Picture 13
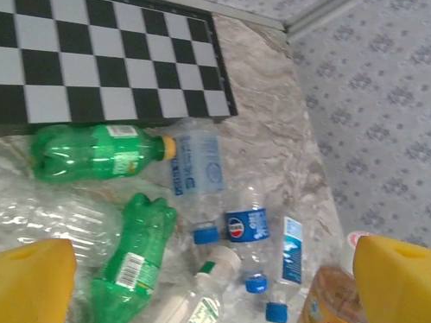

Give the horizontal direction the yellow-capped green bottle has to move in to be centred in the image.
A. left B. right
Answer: B
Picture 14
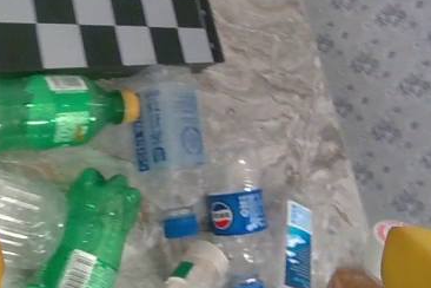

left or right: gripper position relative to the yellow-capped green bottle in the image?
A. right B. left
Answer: A
